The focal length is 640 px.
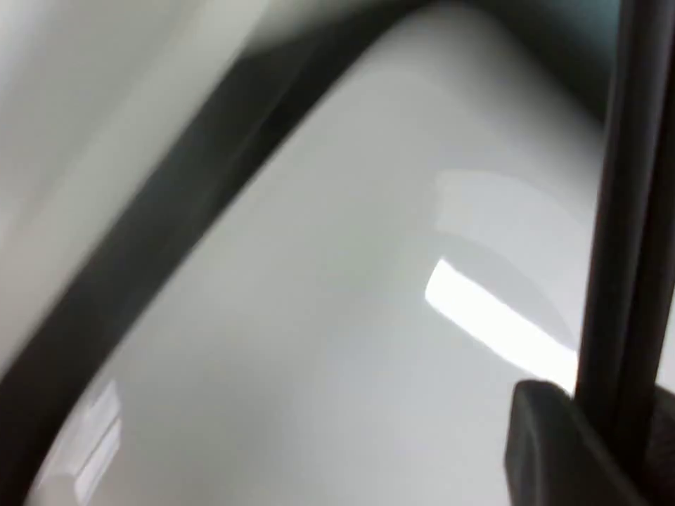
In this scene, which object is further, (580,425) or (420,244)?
(420,244)

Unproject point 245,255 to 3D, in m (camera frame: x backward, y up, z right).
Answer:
(-0.282, -0.001, -0.041)

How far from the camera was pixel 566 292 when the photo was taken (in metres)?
0.269

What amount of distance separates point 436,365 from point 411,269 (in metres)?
0.042

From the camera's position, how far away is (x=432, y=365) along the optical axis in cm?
27.1

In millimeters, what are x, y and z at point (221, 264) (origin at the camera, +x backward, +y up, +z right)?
(-282, -5, -51)

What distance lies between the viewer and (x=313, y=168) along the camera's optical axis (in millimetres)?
281

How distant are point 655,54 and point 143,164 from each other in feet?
0.719

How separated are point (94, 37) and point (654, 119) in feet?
0.728

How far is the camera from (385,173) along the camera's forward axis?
11.00 inches

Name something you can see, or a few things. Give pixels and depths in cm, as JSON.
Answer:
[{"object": "black chopsticks", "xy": [654, 176], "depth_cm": 9.5}]

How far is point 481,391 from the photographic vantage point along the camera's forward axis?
0.880 ft

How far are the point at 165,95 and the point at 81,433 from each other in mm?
150

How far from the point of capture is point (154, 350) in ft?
0.928

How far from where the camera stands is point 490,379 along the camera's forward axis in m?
0.268

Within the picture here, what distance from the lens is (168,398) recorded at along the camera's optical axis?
0.280 m

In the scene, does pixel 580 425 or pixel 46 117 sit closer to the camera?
pixel 580 425
